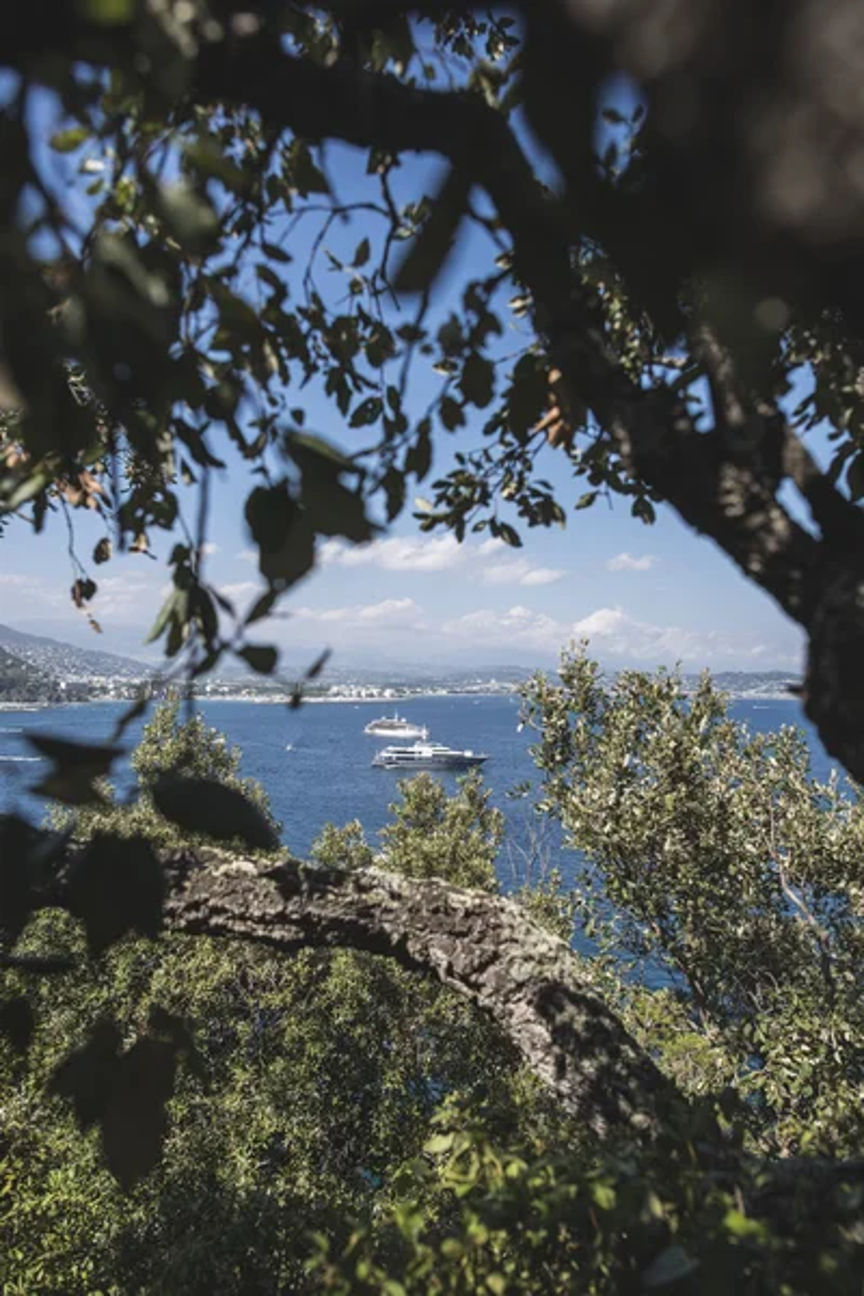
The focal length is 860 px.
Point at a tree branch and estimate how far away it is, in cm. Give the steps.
Location: (443, 951)
Edge pixels: (171, 856), (681, 1098)
Size in pixels = √((681 - 171)² + (1098 - 856)²) = 565 px
Real size ≈ 150.0 cm
Distance = focal length × real size / size in pixels = 860 × 150.0 / 565 = 228.3 cm
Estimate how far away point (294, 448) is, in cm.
134.8
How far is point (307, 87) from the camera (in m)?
1.479
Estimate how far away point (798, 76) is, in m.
1.154
